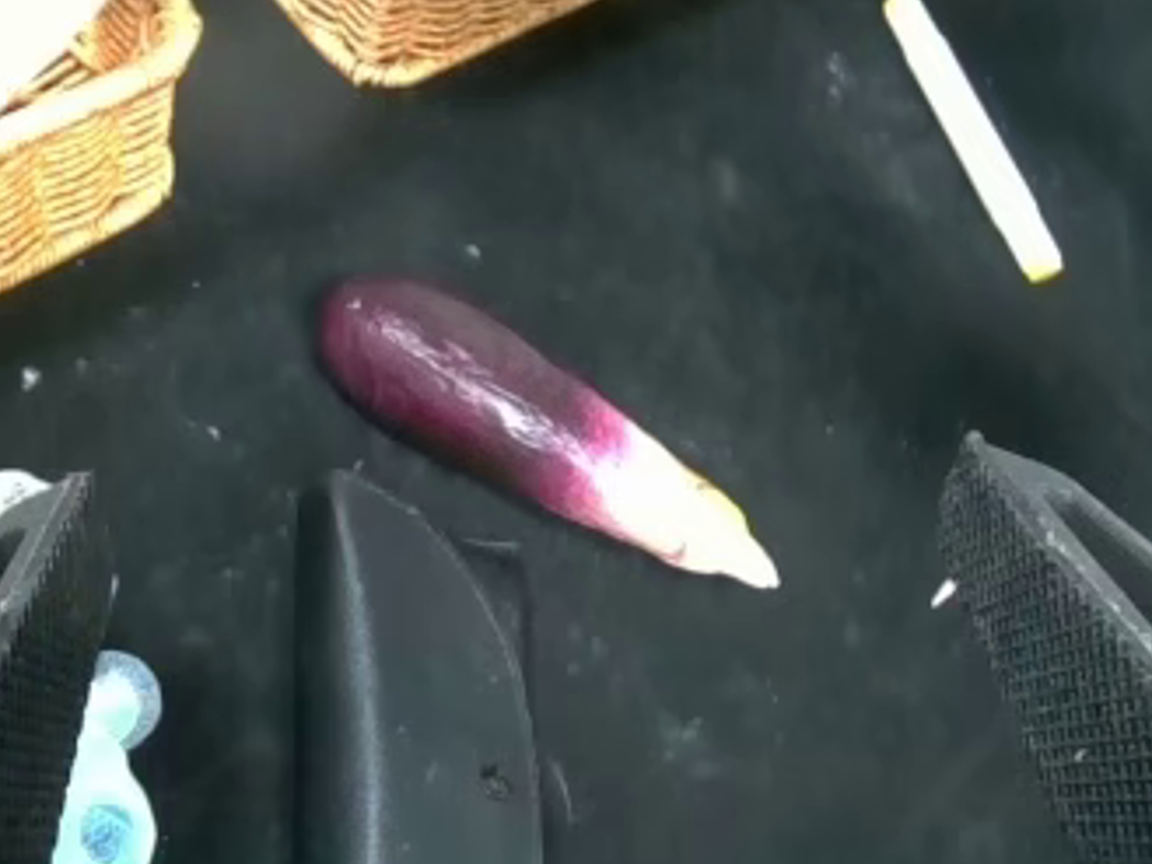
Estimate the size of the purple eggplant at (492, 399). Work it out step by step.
True size ≈ 15.3 cm
Edge pixels: (322, 315), (748, 527)
Apparent size = √((748 − 322)² + (527 − 315)²) = 476 px
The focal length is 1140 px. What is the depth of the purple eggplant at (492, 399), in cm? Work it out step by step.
Distance from the camera = focal length × true size / apparent size = 1140 × 15.3 / 476 = 36.6 cm
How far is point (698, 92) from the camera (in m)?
0.475
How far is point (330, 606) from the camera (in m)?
0.307
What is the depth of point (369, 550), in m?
0.310
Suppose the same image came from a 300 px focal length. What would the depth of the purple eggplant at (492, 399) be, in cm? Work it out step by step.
Distance from the camera = focal length × true size / apparent size = 300 × 15.3 / 476 = 9.6 cm
